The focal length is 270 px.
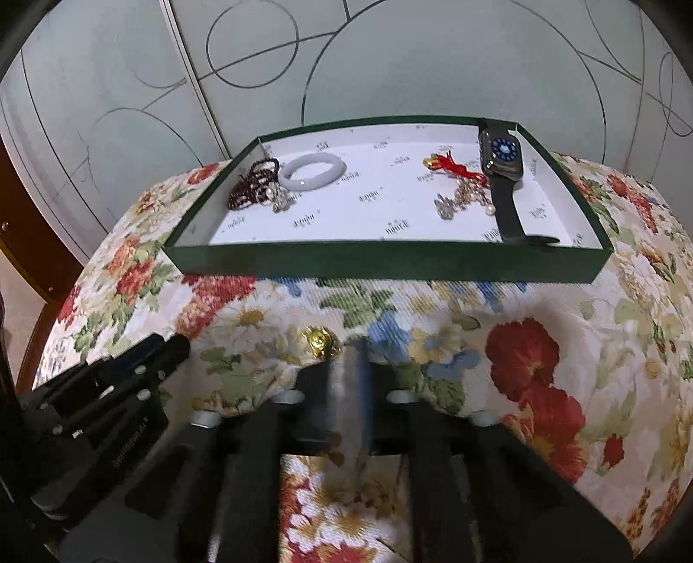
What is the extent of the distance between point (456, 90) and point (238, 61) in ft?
1.004

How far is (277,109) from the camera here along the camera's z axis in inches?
12.96

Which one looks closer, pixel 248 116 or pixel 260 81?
pixel 260 81

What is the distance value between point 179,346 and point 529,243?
21.3 centimetres

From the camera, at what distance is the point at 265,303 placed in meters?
0.170

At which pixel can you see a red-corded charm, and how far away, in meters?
(451,166), 0.211 meters

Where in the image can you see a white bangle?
[311, 171]

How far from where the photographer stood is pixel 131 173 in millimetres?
453

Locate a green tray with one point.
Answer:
[390, 260]

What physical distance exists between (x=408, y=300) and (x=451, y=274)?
3.0 centimetres

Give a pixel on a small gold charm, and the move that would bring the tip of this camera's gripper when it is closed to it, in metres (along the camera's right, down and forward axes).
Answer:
(322, 342), offset (-0.014, -0.001, 0.016)

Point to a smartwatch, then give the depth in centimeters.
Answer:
(503, 156), 18.0 centimeters

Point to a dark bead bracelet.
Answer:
(254, 182)

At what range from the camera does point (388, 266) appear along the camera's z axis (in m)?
0.152

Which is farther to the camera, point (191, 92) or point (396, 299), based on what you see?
point (191, 92)

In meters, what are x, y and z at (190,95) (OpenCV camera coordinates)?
(-0.259, -0.307, 0.307)

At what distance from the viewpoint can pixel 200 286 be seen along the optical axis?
0.192 m

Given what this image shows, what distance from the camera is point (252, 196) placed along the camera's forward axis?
25.2 centimetres

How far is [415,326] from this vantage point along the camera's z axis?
0.142m

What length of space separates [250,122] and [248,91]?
54 mm

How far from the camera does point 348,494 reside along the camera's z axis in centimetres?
9.2

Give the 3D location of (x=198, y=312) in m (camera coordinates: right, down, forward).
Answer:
(-0.110, 0.025, 0.176)
